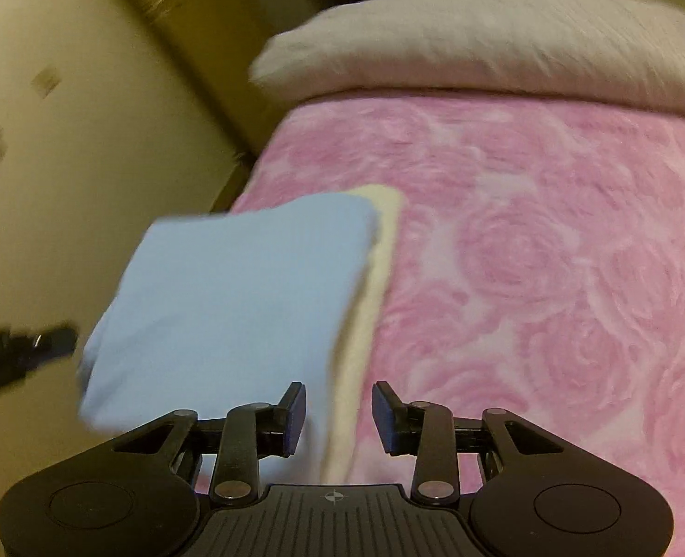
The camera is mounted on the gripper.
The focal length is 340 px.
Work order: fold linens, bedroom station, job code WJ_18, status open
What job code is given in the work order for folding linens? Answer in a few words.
WJ_18

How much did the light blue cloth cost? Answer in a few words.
Can't tell from the photo

How far is the cream cloth seen at (367,320) from where the picture was taken, in meters? Leave out the unit.
0.284

Depth of the pink rose-patterned bed seen at (543,264) from the viewer, in meters? Leave out the unit.
0.288

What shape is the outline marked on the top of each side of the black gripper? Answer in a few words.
Oval

Measure the point at (416,178) to the pink rose-patterned bed seen at (543,264), straight line. Use meters. Leave out the unit.
0.193

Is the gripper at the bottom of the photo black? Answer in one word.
Yes

